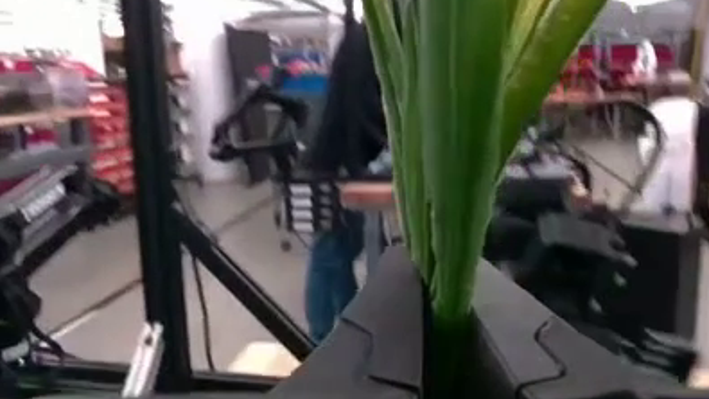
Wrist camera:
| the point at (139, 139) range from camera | 23 in |
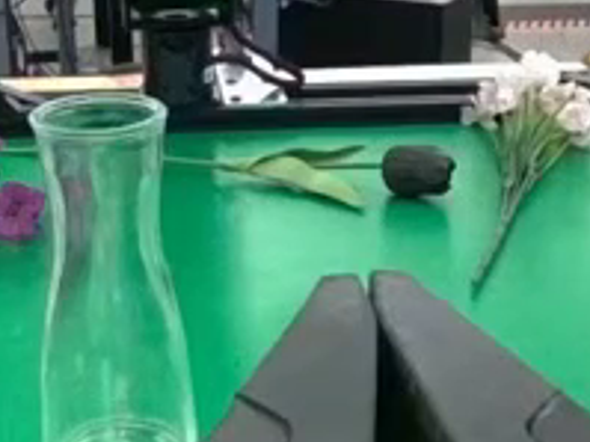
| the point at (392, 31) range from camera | 109 in |
